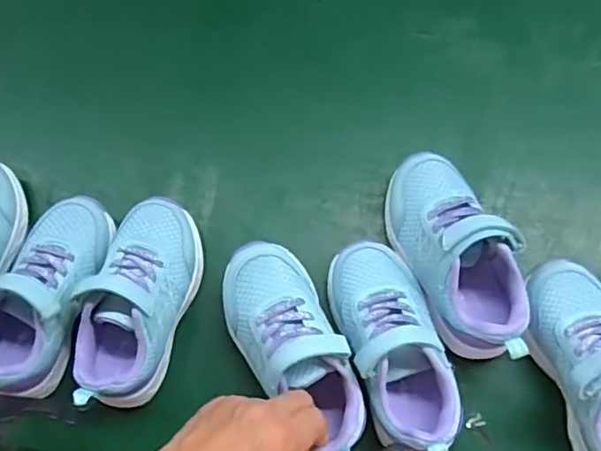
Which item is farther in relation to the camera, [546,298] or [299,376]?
[546,298]

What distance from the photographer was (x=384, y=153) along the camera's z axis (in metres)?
0.516

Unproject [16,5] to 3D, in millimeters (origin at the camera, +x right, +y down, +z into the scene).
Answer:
(-293, -227, 587)

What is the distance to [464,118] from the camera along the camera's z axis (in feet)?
1.699

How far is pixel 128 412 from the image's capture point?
439mm

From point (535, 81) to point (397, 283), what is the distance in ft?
0.787

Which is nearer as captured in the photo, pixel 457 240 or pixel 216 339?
pixel 457 240

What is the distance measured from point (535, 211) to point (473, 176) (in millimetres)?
59

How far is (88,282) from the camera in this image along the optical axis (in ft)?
1.359

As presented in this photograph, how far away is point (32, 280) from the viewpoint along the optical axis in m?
0.423

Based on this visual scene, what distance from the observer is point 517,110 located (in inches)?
20.44

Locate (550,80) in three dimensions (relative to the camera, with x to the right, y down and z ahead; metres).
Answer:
(0.225, -0.131, 0.528)

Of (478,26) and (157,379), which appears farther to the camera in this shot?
(478,26)

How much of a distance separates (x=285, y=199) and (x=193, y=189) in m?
0.084

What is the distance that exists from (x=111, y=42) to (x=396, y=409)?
0.436 metres

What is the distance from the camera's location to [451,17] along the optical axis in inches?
21.44

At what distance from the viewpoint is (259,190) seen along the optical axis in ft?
1.678

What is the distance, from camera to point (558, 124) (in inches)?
20.40

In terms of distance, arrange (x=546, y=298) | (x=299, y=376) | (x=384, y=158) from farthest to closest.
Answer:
1. (x=384, y=158)
2. (x=546, y=298)
3. (x=299, y=376)

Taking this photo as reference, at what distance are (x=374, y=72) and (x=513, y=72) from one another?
0.406 feet

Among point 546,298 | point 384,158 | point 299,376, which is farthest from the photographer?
point 384,158

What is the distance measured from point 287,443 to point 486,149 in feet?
1.018

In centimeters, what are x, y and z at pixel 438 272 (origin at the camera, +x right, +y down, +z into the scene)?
(10.1, 3.5, 42.8)
